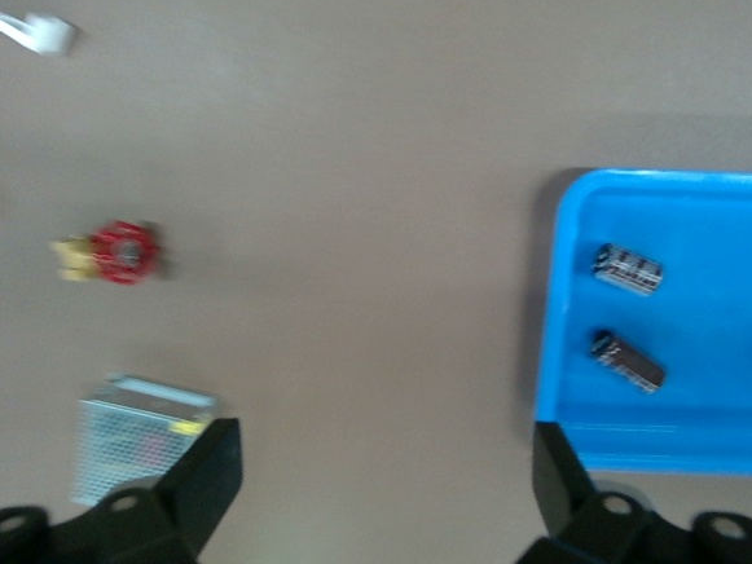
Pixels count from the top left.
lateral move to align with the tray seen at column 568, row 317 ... 14.1 centimetres to the right.
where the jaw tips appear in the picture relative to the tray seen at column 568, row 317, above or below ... Below.
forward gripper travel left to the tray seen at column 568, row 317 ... 27.2 centimetres.
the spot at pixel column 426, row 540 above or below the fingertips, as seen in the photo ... Below.
